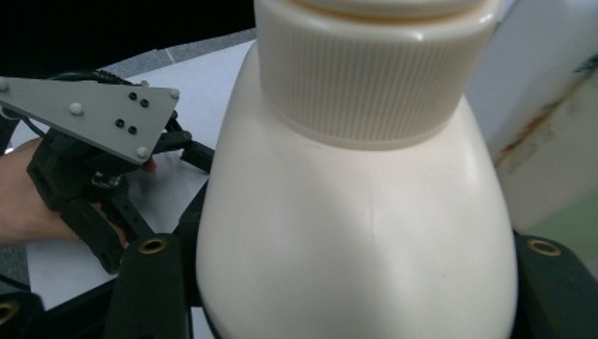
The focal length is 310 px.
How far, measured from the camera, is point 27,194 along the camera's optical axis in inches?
7.85

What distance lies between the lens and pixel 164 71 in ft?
1.24

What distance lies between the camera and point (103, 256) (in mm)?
195

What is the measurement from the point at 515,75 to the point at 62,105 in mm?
240

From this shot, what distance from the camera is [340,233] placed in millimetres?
60

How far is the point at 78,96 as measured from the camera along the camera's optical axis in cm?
15.9

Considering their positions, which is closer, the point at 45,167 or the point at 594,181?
the point at 594,181

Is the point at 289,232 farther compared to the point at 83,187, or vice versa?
the point at 83,187

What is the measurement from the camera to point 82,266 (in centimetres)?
24.6

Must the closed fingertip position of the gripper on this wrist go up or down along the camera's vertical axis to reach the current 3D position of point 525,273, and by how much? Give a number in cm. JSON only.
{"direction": "down", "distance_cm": 1.7}

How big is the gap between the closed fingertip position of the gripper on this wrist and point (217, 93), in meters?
0.28

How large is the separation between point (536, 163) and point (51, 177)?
28.6 centimetres

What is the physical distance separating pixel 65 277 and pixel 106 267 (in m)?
0.08

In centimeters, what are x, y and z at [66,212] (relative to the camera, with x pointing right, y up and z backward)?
(-14.2, -2.7, -18.7)

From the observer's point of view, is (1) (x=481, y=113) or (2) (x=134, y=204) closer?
(1) (x=481, y=113)

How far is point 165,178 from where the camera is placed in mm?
295

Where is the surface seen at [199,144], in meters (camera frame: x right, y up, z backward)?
(-0.088, 0.022, -0.273)

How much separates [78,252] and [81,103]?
155 millimetres

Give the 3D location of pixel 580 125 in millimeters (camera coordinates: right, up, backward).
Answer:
(146, 23, -158)

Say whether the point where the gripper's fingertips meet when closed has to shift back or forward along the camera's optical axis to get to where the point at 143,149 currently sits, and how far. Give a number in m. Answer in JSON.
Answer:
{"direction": "forward", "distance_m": 0.061}

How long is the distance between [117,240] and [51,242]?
11.1cm

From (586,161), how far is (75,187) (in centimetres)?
28.1

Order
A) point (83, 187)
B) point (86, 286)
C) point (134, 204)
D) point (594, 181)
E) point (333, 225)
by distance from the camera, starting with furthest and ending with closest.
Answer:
point (134, 204) > point (86, 286) > point (83, 187) > point (594, 181) > point (333, 225)

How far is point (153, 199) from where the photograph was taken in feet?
0.93

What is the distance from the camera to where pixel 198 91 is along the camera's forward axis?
0.36m

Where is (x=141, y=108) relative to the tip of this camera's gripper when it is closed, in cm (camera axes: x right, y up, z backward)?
(-10.3, 4.3, -7.0)

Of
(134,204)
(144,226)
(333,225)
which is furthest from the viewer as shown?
(134,204)
